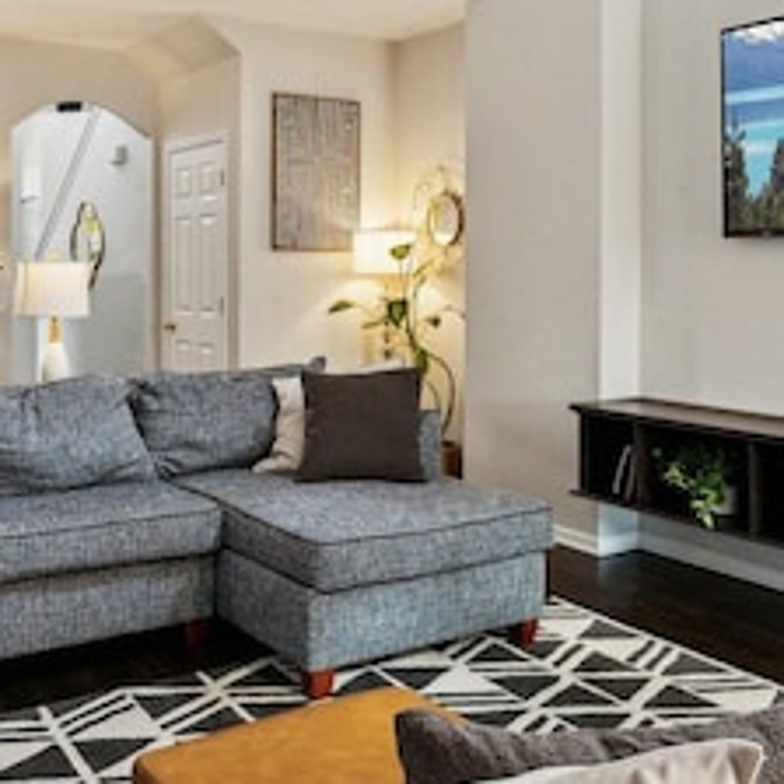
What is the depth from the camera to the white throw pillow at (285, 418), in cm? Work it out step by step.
Opposite edges: (296, 374), (276, 474)
Actual span parallel to the image plane ≈ 36.6 cm
Apparent span = √((296 − 276)² + (474 − 374)²) = 102 px
Focal length ≈ 1050 px
Depth = focal length × actual span ÷ apparent span = 1050 × 36.6 ÷ 102 = 376.8 cm
